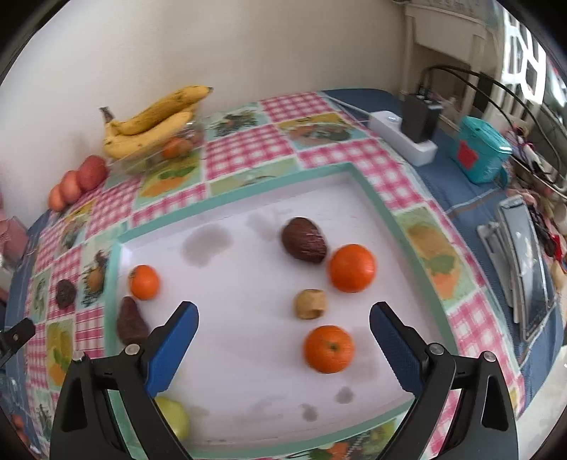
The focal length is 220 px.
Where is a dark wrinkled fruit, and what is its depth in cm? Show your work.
Position in the image: (302, 238)
Edges: (287, 224), (322, 260)
Size in the image = √((322 - 287)² + (260 - 224)²) = 50 px
Actual size ≈ 4.2 cm
Depth = focal length · actual size / size in the image = 220 · 4.2 / 50 = 18.5 cm
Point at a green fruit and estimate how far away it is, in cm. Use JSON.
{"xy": [174, 412], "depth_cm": 11.2}
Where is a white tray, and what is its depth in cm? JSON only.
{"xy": [252, 398], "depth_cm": 13.9}
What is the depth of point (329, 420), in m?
0.123
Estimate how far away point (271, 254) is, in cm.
20.4
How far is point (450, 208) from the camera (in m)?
0.208
